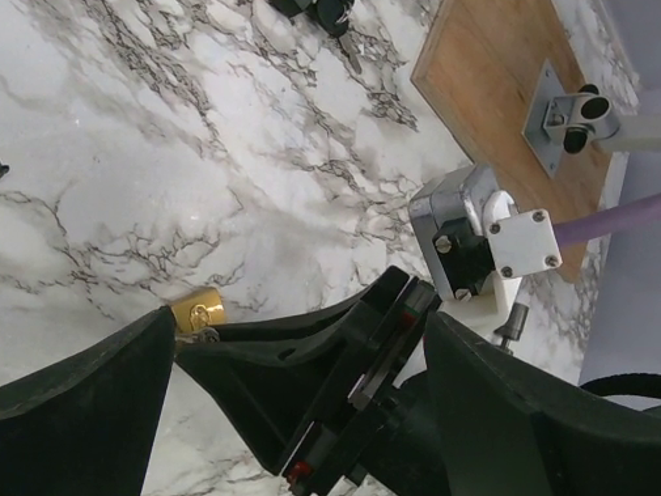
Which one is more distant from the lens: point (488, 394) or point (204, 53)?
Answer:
Point (204, 53)
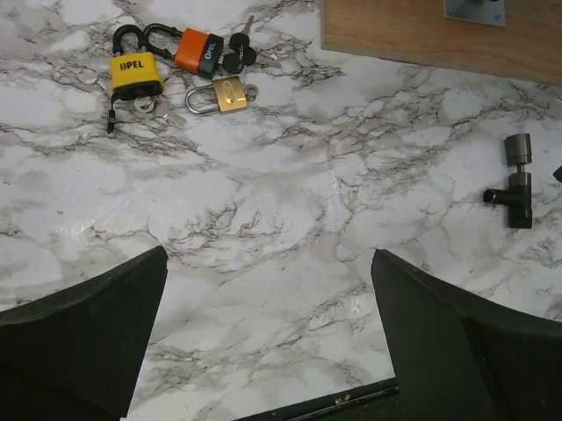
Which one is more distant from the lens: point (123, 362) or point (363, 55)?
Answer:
Point (363, 55)
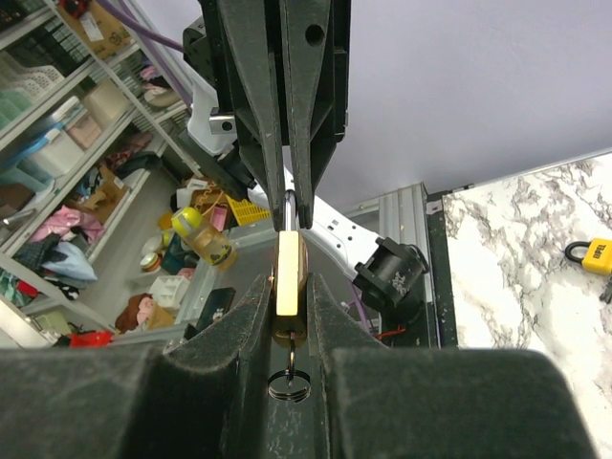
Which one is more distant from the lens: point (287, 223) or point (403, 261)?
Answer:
Point (403, 261)
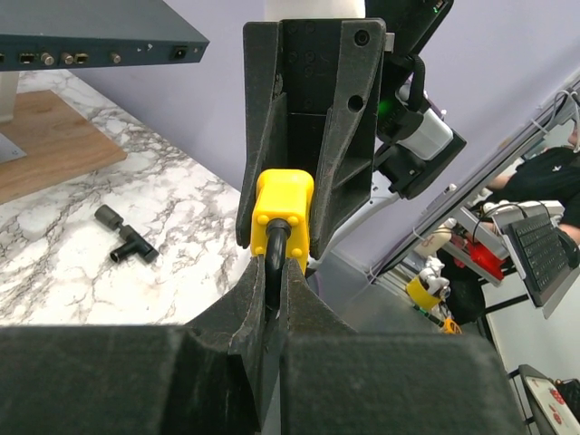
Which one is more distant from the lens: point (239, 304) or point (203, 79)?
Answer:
Point (203, 79)
